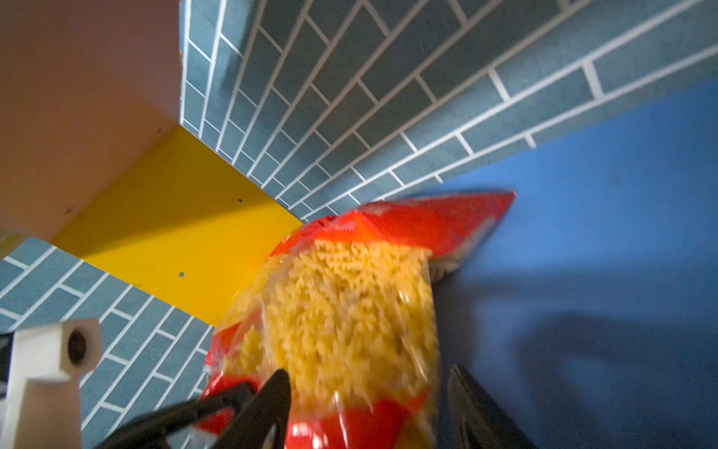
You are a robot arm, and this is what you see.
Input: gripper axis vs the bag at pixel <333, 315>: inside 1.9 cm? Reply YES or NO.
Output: NO.
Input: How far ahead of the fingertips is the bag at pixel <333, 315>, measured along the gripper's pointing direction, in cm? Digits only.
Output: 5.6
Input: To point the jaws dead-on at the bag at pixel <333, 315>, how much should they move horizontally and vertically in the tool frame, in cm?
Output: 1.8 to the left, then 2.4 down
